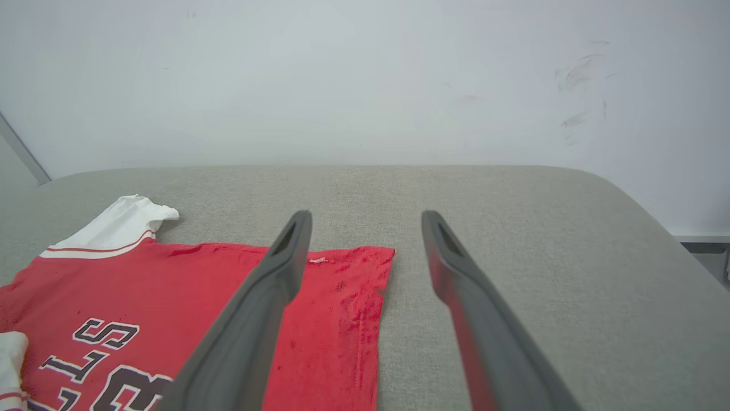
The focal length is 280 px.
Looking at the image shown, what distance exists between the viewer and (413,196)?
386 mm

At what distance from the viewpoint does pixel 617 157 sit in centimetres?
57.8

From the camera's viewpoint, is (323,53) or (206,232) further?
(323,53)

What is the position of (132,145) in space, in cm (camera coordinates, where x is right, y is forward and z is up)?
(-61.3, 72.2, 14.3)

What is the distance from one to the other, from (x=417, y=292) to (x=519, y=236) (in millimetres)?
145

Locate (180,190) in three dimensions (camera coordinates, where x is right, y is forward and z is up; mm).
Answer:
(-299, 451, 16)

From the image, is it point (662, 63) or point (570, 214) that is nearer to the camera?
point (570, 214)

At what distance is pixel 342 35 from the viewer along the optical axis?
519 mm

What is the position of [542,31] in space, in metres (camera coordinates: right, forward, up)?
(0.316, 0.476, 0.296)

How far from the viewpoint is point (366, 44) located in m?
0.523

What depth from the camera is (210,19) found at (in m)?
0.530

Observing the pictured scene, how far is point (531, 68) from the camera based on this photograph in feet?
1.670

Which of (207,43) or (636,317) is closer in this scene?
(636,317)

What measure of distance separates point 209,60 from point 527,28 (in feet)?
2.023

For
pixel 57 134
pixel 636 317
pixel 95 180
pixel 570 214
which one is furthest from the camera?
pixel 57 134

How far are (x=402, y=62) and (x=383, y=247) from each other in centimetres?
39.4

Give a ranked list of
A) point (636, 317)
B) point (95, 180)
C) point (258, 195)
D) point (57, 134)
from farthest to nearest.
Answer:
1. point (57, 134)
2. point (95, 180)
3. point (258, 195)
4. point (636, 317)

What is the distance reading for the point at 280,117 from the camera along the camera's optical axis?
0.625 meters

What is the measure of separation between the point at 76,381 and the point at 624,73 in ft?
2.826

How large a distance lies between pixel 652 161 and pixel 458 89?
0.458m

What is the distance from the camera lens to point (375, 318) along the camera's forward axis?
0.766ft

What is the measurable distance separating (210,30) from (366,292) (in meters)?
0.596

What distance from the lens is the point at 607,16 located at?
450 millimetres
